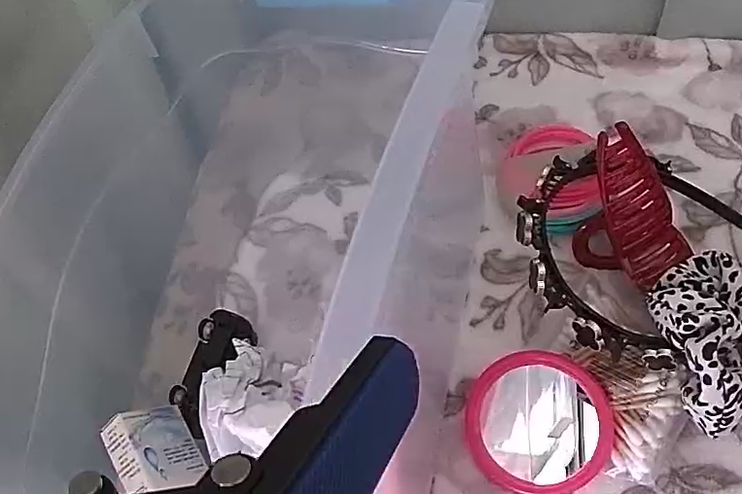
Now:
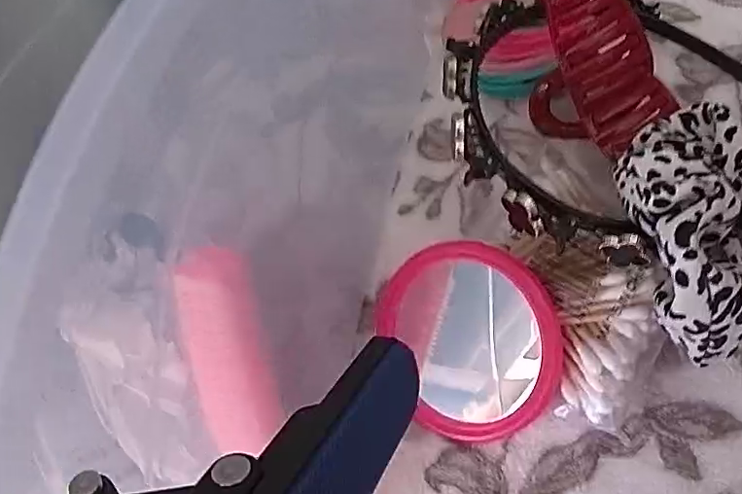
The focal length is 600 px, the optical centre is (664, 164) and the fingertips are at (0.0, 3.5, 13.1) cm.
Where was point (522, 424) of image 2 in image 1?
[581, 483]
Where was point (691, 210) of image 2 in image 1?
[712, 334]
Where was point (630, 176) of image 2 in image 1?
[664, 308]
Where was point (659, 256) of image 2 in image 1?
[687, 363]
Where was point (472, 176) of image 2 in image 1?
[549, 306]
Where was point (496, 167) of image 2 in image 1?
[567, 300]
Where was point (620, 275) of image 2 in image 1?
[655, 376]
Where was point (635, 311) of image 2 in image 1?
[666, 401]
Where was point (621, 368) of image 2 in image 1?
[657, 440]
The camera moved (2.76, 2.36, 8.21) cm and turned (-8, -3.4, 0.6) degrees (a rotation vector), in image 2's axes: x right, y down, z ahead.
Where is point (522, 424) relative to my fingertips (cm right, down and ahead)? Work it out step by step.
In image 1: (581, 483)
Lens distortion: large, but it mostly cancels out here
With the camera's turn undone = (581, 483) rotated by (8, 3.4, -0.6) degrees = (624, 381)
Parallax in x = 624 - 522 = 102 px
Pixels from centre = 624 - 664 = -40 px
Depth = (focal length * move right - pixels from centre * move ahead) / parallax = (600 * 2.76 - (-40) * 8.21) / 102 = (1656 - (-328.4)) / 102 = 1984.4 / 102 = 19.5 cm
Right of the camera ~ -5.0 cm
Down from the camera ~ 9.2 cm
From the fingertips = (right, down, depth) - fingertips = (-5.0, 9.2, 19.5) - (0.0, 3.5, 13.1) = (-5.0, 5.7, 6.4) cm
Would closing now pinch that exact spot? no
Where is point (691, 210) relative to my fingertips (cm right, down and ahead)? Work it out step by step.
In image 1: (712, 334)
Lens distortion: small
With the camera's turn undone = (712, 334) rotated by (8, 3.4, -0.6) degrees = (747, 246)
Parallax in x = 747 - 691 = 56 px
Pixels from centre = 747 - 664 = 83 px
Depth = (focal length * move right - pixels from centre * move ahead) / parallax = (600 * 2.76 - 83 * 8.21) / 56 = (1656 - 681.43) / 56 = 974.57 / 56 = 17.4 cm
Right of the camera = (x - centre x) * depth / focal length = (691 - 664) * 17.4 / 600 = 0.8 cm
Down from the camera = (y - centre y) * depth / focal length = (210 - 164) * 17.4 / 600 = 1.3 cm
From the fingertips = (right, down, depth) - fingertips = (0.8, 1.3, 17.4) - (0.0, 3.5, 13.1) = (0.8, -2.2, 4.3) cm
Would closing now pinch that exact spot? no
